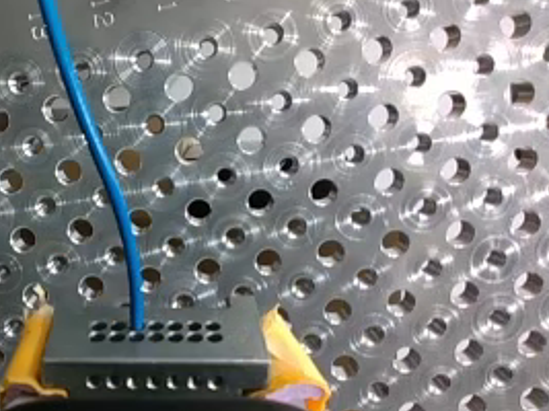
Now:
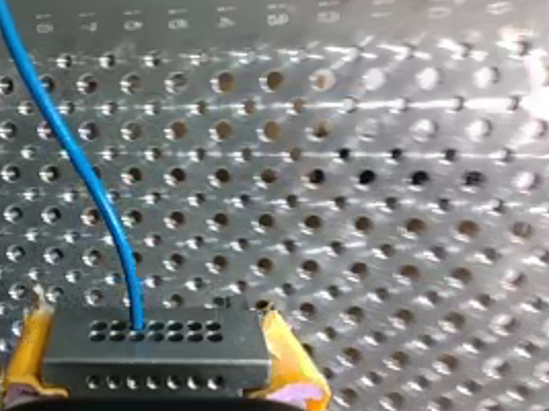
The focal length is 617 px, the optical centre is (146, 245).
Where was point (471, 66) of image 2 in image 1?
[293, 53]
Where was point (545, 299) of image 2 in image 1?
[443, 318]
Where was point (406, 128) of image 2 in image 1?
[233, 141]
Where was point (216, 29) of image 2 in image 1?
out of view
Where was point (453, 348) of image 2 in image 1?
[350, 398]
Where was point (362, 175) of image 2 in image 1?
[196, 207]
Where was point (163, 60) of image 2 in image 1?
out of view
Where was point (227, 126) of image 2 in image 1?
[17, 174]
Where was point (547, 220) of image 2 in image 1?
[423, 224]
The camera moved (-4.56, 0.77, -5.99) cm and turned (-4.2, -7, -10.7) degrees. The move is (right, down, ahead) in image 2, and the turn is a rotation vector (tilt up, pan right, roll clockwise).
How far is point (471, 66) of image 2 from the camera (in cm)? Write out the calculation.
Match in image 1: (293, 53)
Lens distortion: small
With the camera's turn undone = (293, 53) rotated by (4.2, 7, 10.7) degrees = (420, 33)
Shift in x = 420 - 471 = -51 px
Pixels from centre = 420 - 146 = 274 px
Depth = (focal length * move right - pixels from centre * move ahead) / shift = (617 * (-4.56) - 274 * (-5.99)) / (-51) = (-2813.52 - (-1641.26)) / (-51) = -1172.26 / (-51) = 23.0 cm
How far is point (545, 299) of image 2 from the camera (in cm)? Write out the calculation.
Match in image 1: (443, 318)
Lens distortion: small
With the camera's turn undone = (443, 318) rotated by (4.2, 7, 10.7) degrees = (522, 340)
Shift in y = 340 - 299 = 41 px
Pixels from centre = 340 - 245 = 95 px
Depth = (focal length * move down - pixels from centre * move ahead) / shift = (617 * 0.77 - 95 * (-5.99)) / 41 = (475.09 - (-569.05)) / 41 = 1044.14 / 41 = 25.5 cm
